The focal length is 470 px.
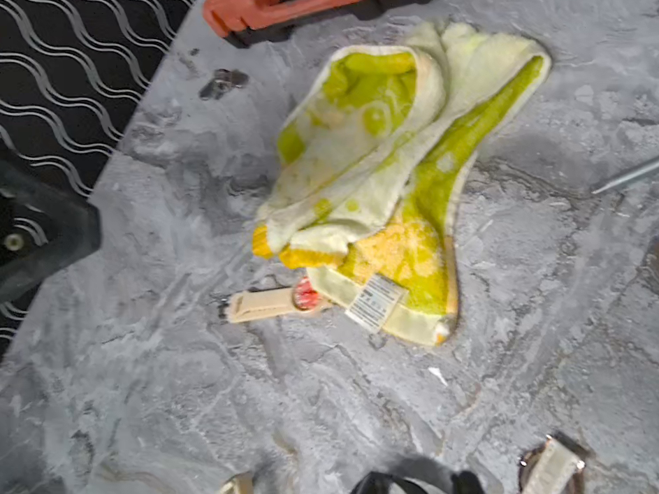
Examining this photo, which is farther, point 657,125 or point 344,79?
point 344,79

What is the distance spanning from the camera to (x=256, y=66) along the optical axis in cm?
53.7

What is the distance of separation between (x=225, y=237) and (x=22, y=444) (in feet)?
0.916

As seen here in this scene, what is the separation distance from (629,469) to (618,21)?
0.268 metres

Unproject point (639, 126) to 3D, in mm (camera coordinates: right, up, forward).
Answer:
(192, 70, 258)

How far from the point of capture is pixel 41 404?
53.3 centimetres

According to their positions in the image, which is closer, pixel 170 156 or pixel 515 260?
pixel 515 260

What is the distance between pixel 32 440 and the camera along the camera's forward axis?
51.9 cm

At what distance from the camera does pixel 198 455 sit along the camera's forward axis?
0.380 metres

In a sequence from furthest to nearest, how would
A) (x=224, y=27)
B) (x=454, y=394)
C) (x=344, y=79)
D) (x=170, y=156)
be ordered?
1. (x=170, y=156)
2. (x=224, y=27)
3. (x=344, y=79)
4. (x=454, y=394)

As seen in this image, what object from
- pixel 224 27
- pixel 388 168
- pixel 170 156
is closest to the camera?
pixel 388 168

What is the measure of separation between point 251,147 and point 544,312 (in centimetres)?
33.0

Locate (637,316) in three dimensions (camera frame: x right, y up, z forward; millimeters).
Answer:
(165, -35, 225)

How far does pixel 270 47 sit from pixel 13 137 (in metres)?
0.340

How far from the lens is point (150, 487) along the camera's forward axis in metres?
0.399

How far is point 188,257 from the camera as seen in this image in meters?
0.481

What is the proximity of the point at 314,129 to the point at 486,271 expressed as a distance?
0.647 ft

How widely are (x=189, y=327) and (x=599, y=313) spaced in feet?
1.105

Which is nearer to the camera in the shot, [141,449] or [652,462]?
[652,462]

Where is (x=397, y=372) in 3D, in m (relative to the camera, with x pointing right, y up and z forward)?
(0.045, -0.075, 0.303)

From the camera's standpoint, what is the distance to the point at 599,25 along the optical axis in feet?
0.977

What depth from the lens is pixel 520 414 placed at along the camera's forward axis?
247 mm

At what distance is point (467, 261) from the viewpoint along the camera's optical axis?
299mm
